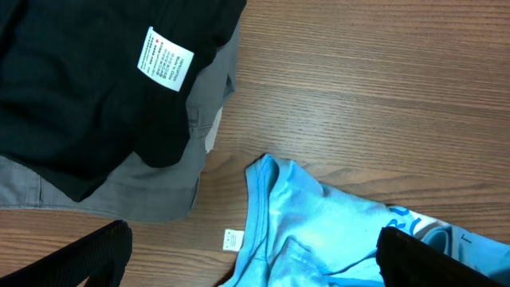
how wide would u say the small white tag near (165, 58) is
29 mm
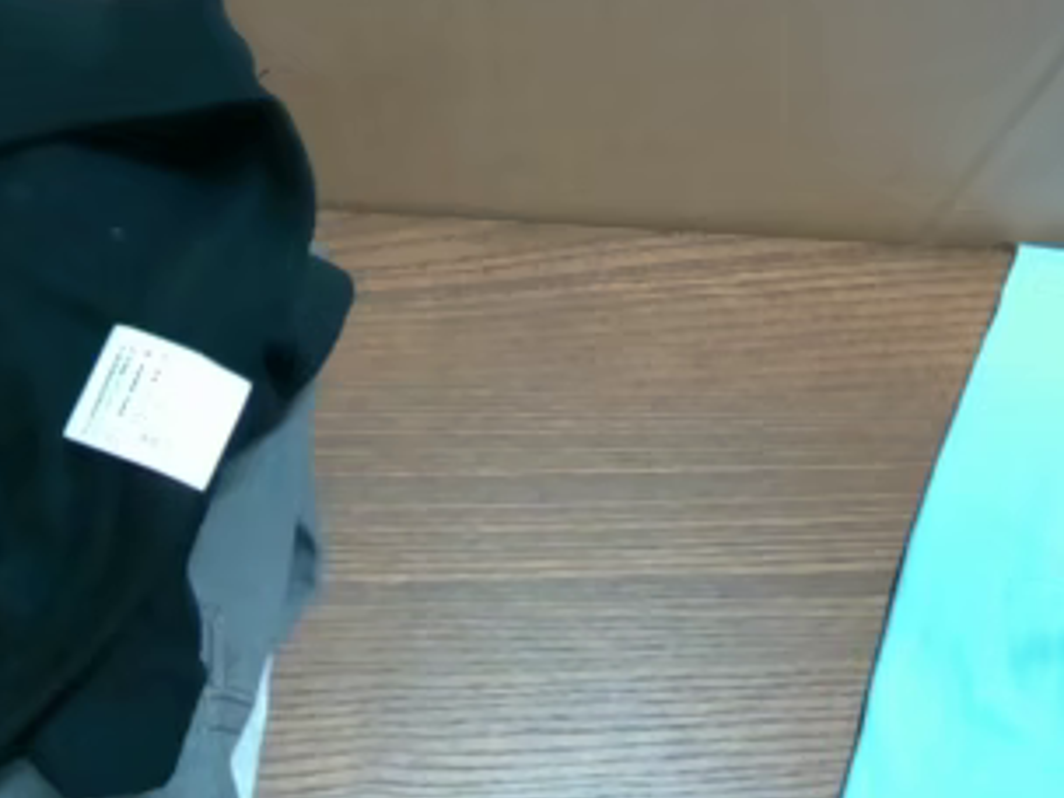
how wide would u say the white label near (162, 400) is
32 mm
